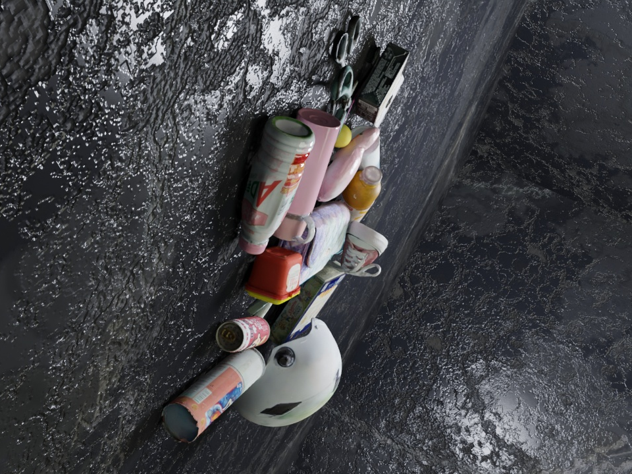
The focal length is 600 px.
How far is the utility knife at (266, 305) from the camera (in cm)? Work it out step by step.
Opposite edges: (247, 293), (299, 285)
True size across the view ≈ 9.9 cm
Size in pixels = sqrt((299 - 247)^2 + (293 - 285)^2) = 53 px
Depth = focal length * true size / size in pixels = 600 * 9.9 / 53 = 112.1 cm
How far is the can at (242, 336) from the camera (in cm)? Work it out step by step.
Opposite edges: (215, 340), (269, 326)
True size across the view ≈ 9.5 cm
Size in pixels = sqrt((269 - 215)^2 + (340 - 326)^2) = 56 px
Depth = focal length * true size / size in pixels = 600 * 9.5 / 56 = 101.8 cm
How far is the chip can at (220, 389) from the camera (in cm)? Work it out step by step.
Opposite edges: (169, 433), (259, 352)
True size across the view ≈ 20.3 cm
Size in pixels = sqrt((259 - 169)^2 + (433 - 352)^2) = 121 px
Depth = focal length * true size / size in pixels = 600 * 20.3 / 121 = 100.7 cm
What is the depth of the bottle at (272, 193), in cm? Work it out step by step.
Opposite edges: (295, 119), (247, 253)
True size across the view ≈ 19.3 cm
Size in pixels = sqrt((295 - 247)^2 + (253 - 119)^2) = 142 px
Depth = focal length * true size / size in pixels = 600 * 19.3 / 142 = 81.5 cm
